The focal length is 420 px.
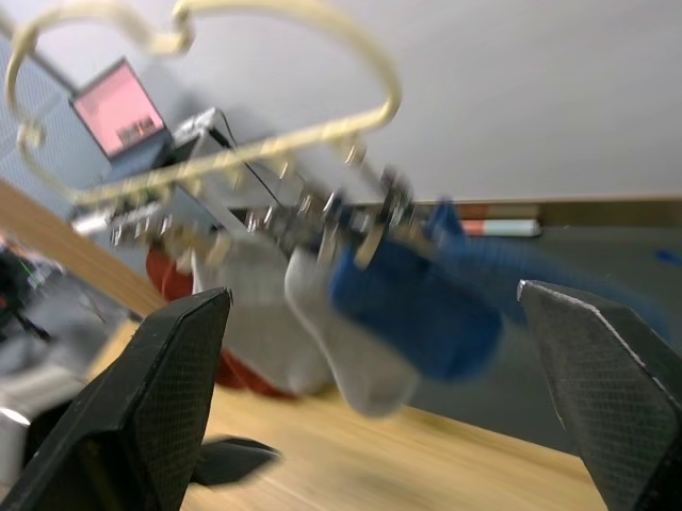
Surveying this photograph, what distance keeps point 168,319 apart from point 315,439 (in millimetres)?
336

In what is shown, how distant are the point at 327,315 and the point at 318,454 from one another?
0.579 ft

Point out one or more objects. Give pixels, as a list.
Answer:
- blue socks (426, 309)

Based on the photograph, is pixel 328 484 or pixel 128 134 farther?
pixel 128 134

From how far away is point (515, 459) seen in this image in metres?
0.293

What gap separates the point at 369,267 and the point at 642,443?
172 mm

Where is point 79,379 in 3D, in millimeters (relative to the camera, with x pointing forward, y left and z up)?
(229, 146, -71)

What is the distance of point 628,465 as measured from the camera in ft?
0.216

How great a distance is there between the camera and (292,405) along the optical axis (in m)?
0.409

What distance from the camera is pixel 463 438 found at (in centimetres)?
31.9

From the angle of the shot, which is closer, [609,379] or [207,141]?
[609,379]

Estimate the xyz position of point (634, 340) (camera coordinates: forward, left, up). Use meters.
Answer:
(0.067, -0.048, -0.014)

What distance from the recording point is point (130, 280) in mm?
564

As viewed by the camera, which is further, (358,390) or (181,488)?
(358,390)

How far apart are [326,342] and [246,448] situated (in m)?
0.077

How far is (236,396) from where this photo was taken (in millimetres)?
453

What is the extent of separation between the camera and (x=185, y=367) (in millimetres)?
75

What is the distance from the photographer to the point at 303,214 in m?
0.216
